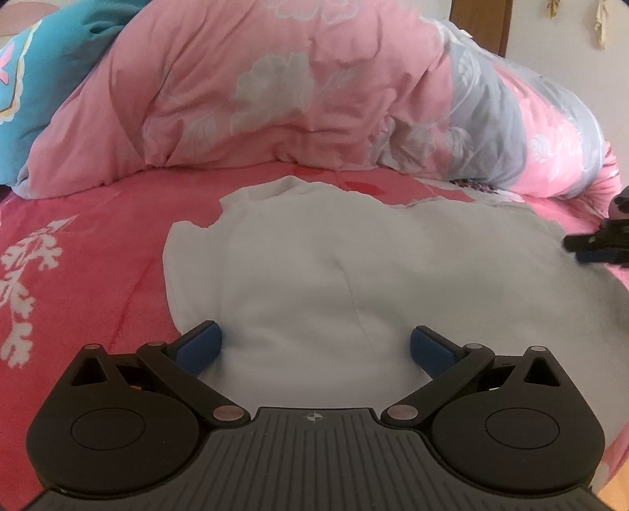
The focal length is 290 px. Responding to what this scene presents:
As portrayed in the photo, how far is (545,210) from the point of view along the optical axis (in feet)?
1.363

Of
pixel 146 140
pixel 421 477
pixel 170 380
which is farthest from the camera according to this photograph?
pixel 146 140

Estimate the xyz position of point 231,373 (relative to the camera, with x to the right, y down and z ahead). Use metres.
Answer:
(-0.035, 0.048, 0.116)

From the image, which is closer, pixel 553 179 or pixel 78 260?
pixel 78 260

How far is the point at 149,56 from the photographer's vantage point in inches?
7.73

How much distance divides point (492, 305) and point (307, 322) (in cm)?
11.9

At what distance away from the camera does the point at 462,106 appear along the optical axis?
320mm

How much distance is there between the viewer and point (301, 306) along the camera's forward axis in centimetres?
14.7

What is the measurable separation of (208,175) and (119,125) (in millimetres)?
122

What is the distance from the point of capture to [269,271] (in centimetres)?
16.2

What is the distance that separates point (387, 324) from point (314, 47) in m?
0.281

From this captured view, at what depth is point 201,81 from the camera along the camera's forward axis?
0.245 metres

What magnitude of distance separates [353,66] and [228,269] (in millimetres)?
270

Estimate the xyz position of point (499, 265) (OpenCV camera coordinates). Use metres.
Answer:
(0.135, 0.003, 0.187)

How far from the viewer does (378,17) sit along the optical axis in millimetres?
252

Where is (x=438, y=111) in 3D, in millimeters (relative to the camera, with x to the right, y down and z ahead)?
(163, -196, 330)

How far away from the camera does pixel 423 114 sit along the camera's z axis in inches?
13.21

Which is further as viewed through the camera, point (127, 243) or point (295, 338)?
point (127, 243)

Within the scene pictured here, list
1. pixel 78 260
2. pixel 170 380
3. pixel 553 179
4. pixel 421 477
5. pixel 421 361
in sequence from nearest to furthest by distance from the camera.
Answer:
pixel 421 477, pixel 170 380, pixel 421 361, pixel 78 260, pixel 553 179

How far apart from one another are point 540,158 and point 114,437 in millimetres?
553

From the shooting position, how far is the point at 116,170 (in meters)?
0.270

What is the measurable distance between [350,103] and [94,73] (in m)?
0.288

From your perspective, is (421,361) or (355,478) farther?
(421,361)
